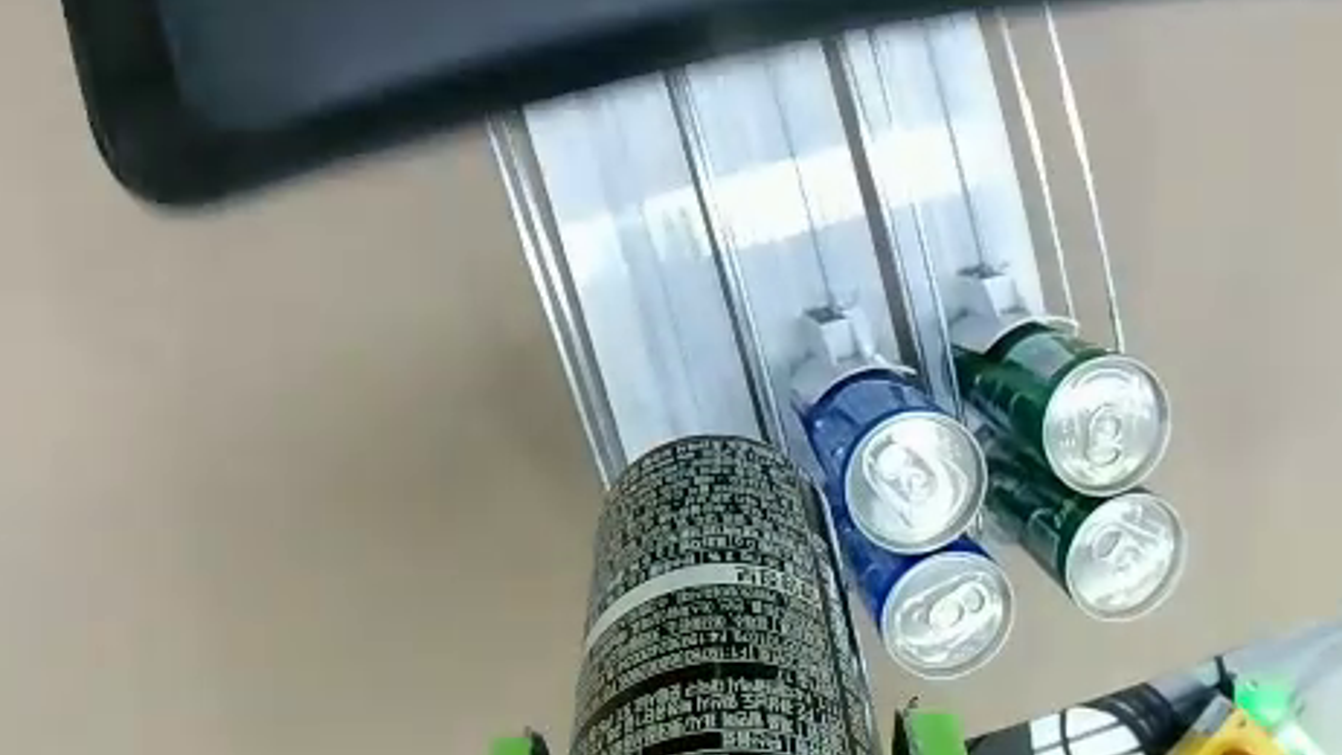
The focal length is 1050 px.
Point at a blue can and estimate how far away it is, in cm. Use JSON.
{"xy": [907, 468], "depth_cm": 35.9}
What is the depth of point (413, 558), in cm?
51.7
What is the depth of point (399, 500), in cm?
50.8
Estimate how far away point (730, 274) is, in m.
0.470
